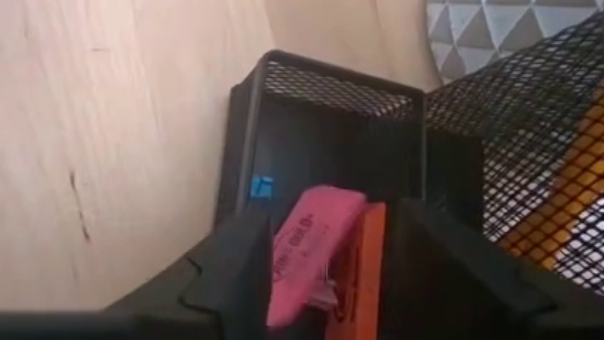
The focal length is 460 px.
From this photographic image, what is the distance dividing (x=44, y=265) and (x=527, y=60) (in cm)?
13.8

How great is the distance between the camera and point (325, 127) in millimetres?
162

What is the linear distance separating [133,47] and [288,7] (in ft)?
0.19

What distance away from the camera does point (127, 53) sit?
0.472 ft

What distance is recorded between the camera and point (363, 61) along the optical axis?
182 mm

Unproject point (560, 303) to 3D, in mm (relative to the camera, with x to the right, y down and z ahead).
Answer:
(34, 18, 63)

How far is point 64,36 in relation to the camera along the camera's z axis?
0.14 m

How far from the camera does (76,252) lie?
13.2cm

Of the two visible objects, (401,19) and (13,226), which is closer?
(13,226)

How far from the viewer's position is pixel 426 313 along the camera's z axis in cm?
8.8

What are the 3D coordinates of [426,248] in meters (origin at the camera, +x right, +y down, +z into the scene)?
(0.023, 0.014, 0.086)

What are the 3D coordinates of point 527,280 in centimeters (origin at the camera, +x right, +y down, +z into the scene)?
(3.3, 1.6, 6.9)

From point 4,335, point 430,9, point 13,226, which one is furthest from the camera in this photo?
point 430,9

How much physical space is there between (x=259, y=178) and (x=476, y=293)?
0.09 meters

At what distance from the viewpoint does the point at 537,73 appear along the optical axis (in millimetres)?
110

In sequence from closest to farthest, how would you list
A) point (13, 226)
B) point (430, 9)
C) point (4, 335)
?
1. point (4, 335)
2. point (13, 226)
3. point (430, 9)

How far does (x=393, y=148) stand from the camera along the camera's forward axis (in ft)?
0.50

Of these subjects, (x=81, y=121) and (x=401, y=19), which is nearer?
(x=81, y=121)

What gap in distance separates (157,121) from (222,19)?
0.143 ft

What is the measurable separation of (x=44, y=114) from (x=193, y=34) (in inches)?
2.09

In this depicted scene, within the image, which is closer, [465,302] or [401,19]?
[465,302]

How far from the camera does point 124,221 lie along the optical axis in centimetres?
13.8
